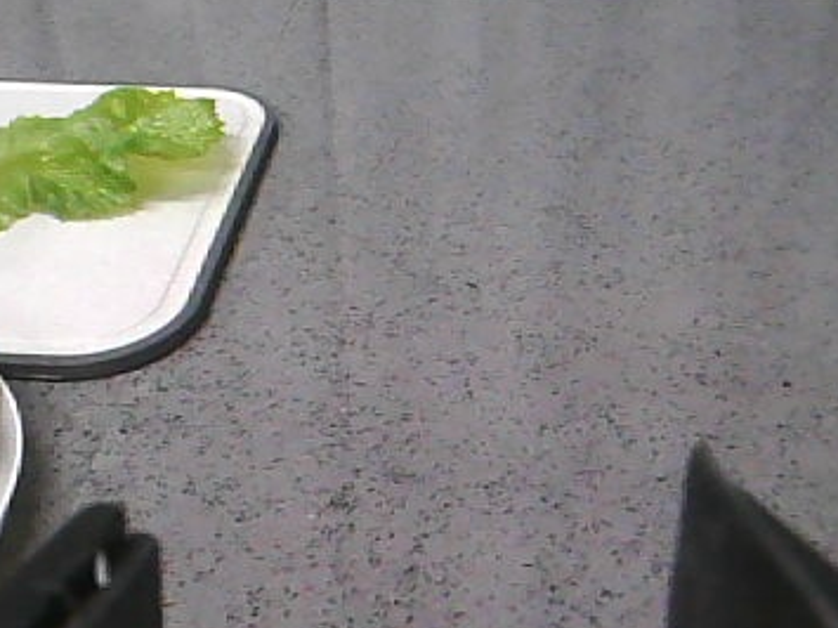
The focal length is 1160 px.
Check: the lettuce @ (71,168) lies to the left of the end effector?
Yes
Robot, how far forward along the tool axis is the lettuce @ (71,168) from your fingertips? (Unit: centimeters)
40.0cm
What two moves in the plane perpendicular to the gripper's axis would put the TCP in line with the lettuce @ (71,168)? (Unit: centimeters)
Left by 14.6cm; down by 7.2cm
